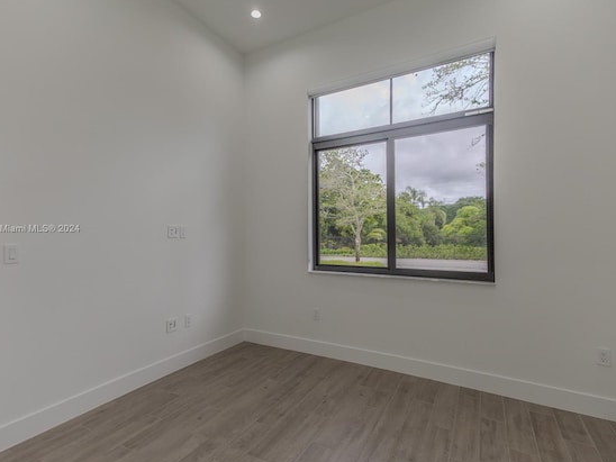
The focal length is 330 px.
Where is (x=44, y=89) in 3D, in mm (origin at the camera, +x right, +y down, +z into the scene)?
(-1651, -886, 1988)

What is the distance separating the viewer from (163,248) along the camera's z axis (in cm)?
278

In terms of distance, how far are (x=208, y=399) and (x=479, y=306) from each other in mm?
2181

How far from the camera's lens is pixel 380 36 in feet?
9.96

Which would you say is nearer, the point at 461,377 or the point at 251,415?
the point at 251,415

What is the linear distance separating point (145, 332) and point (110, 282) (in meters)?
0.52

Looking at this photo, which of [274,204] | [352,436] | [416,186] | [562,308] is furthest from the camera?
[274,204]

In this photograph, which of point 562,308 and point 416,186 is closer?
point 562,308

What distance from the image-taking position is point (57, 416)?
6.65ft

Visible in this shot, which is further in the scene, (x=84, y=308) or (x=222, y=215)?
(x=222, y=215)

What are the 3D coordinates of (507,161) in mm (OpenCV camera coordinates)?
(1501, -527, 2541)

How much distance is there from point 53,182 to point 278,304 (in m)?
2.27

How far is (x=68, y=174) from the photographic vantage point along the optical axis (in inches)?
83.0

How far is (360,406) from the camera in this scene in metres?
2.34

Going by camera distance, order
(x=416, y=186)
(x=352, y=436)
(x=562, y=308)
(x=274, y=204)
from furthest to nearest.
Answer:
1. (x=274, y=204)
2. (x=416, y=186)
3. (x=562, y=308)
4. (x=352, y=436)

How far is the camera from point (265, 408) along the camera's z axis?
90.0 inches

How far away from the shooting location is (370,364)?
3.03m

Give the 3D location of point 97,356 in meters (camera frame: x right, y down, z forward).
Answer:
(-1.49, 0.89, 2.27)

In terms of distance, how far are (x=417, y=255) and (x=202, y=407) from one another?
2.10 metres

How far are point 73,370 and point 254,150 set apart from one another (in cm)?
261

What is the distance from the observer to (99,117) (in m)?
2.30

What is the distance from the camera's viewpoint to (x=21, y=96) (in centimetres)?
188

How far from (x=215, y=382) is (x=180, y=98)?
2501mm
